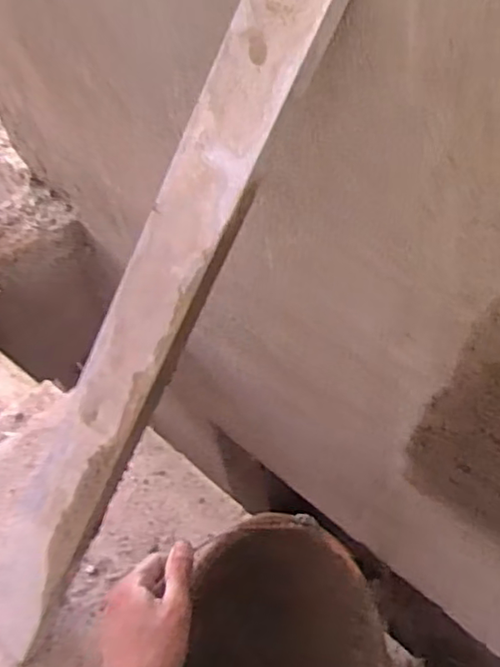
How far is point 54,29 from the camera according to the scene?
0.835 m

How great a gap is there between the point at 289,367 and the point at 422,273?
492mm

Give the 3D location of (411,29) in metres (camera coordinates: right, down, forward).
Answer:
(0.126, -0.240, 0.400)

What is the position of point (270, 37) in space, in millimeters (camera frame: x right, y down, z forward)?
(17, -239, 427)

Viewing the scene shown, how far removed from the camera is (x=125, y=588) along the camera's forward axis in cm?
54.9

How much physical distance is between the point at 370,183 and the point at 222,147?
16.8 centimetres

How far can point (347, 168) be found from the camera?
1.853ft

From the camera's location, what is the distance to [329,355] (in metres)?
0.892

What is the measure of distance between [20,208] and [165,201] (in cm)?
95.3

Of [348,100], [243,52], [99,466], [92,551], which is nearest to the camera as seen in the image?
[243,52]

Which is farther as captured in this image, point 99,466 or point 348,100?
point 99,466

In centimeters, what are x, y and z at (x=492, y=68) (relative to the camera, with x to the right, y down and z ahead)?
(18.0, -19.7, 37.1)

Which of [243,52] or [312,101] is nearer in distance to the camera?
[243,52]

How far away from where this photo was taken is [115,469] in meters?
0.636

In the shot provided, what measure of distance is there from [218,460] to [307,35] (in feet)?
4.934

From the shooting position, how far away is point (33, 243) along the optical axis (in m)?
1.302

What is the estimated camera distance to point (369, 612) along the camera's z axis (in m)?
0.671

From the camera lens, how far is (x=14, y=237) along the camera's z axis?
51.88 inches

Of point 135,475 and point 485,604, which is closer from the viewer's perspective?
point 135,475

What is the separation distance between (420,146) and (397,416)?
47.1 centimetres

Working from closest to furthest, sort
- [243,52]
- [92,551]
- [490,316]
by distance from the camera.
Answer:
[243,52], [490,316], [92,551]

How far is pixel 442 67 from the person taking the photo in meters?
0.401

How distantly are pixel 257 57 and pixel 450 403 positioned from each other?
499 mm
